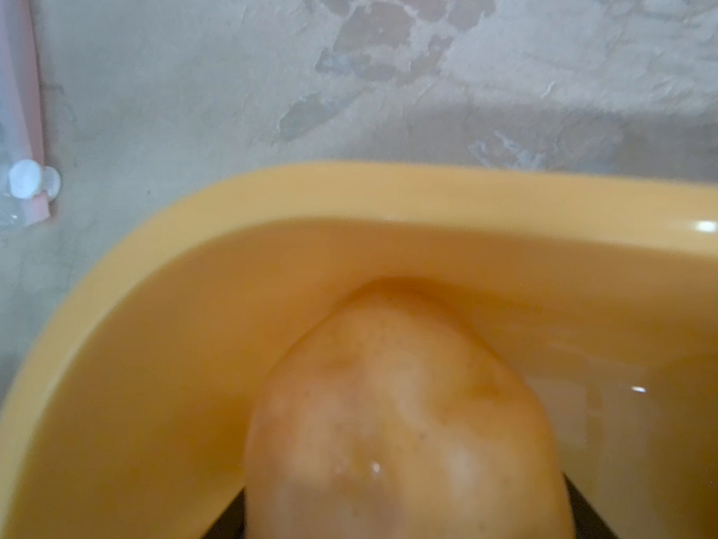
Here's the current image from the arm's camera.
| pixel [525, 112] camera depth (cm) | 11.8 |
| pixel [72, 62]-pixel [583, 144] closer to camera | pixel [583, 144] |
| point-to-point distance pixel [641, 123]–pixel [593, 81] (cm) | 2.1 |
| shallower of pixel [593, 81] and pixel [599, 476] | pixel [599, 476] |
| Distance (pixel [72, 62], pixel [583, 144]) (cm) | 23.3 |
| d(pixel [525, 112], pixel [523, 120]) (cm) | 0.3 |
